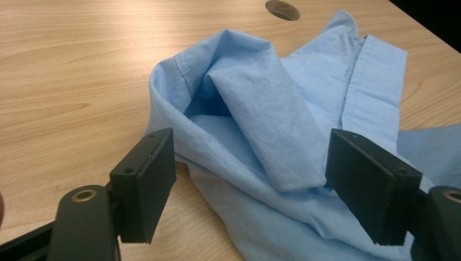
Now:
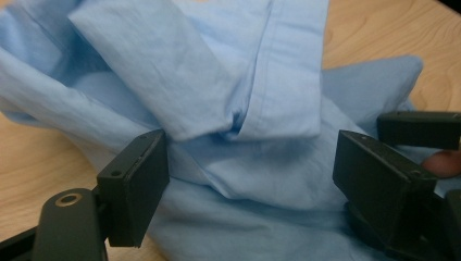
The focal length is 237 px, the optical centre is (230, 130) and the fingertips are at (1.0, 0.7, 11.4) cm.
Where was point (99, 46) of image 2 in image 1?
[231, 101]
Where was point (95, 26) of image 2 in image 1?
[231, 86]
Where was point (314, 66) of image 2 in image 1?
[391, 135]
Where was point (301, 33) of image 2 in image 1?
[379, 102]
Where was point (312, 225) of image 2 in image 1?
out of view
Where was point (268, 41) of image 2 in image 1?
[349, 107]
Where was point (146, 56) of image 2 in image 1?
[270, 117]
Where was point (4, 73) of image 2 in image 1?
[165, 117]
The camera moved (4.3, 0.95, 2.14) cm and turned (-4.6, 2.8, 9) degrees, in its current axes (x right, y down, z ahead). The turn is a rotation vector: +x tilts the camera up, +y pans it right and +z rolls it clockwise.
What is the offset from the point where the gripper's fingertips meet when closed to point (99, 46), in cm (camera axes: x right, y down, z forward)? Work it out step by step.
In image 1: (231, 101)
Lens distortion: small
With the camera's turn undone = (231, 101) rotated by (4.6, -2.8, -9) degrees = (213, 83)
Disparity in x = 213 − 99 = 114 px
Pixels from centre = 213 − 230 = -17 px
Depth = (focal length × move right − pixels from centre × move ahead) / disparity = (237 × 4.3 − (-17) × 2.14) / 114 = (1019.1 − (-36.38)) / 114 = 1055.48 / 114 = 9.3 cm
Right of the camera = (x − centre x) × depth / focal length = (99 − 230) × 9.3 / 237 = -5.1 cm
Down from the camera = (y − centre y) × depth / focal length = (46 − 130) × 9.3 / 237 = -3.3 cm
Offset = (right, down, depth) − fingertips = (-5.1, -3.3, 9.3) − (1.0, 0.7, 11.4) = (-6.1, -4.0, -2.1) cm
Would closing now pinch that exact spot? no
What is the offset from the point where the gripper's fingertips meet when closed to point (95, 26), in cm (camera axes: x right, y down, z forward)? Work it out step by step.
In image 1: (231, 86)
Lens distortion: small
With the camera's turn undone = (231, 86) rotated by (4.6, -2.8, -9) degrees = (211, 67)
Disparity in x = 211 − 95 = 116 px
Pixels from centre = 211 − 230 = -19 px
Depth = (focal length × move right − pixels from centre × move ahead) / disparity = (237 × 4.3 − (-19) × 2.14) / 116 = (1019.1 − (-40.66)) / 116 = 1059.76 / 116 = 9.1 cm
Right of the camera = (x − centre x) × depth / focal length = (95 − 230) × 9.1 / 237 = -5.2 cm
Down from the camera = (y − centre y) × depth / focal length = (26 − 130) × 9.1 / 237 = -4.0 cm
Offset = (right, down, depth) − fingertips = (-5.2, -4.0, 9.1) − (1.0, 0.7, 11.4) = (-6.2, -4.7, -2.3) cm
Would closing now pinch that exact spot? no
